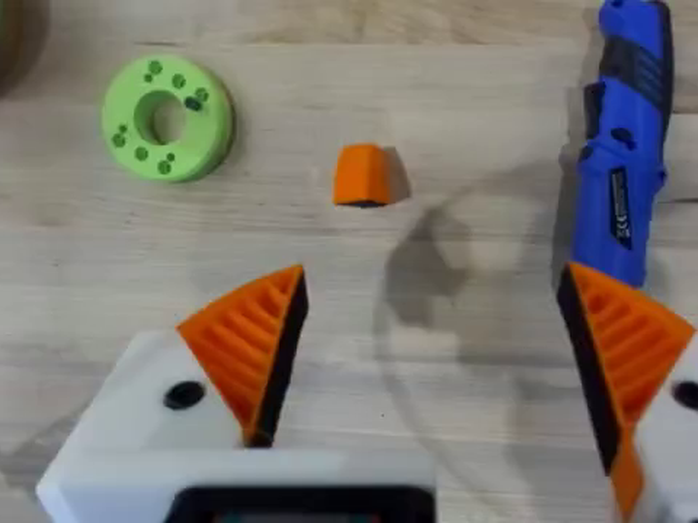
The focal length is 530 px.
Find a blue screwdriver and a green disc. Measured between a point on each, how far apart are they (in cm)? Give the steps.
Blue screwdriver: at (630, 131), depth ~ 32.6 cm
Green disc: at (167, 118), depth ~ 38.4 cm
Difference across the image ~ 31.2 cm
Depth difference = 38.4 - 32.6 = 5.8 cm
Total distance = sqrt(difference across the image**2 + depth difference**2) = sqrt(31.2**2 + 5.8**2) = 31.7 cm
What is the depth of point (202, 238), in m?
0.39
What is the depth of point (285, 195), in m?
0.38
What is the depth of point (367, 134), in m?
0.38
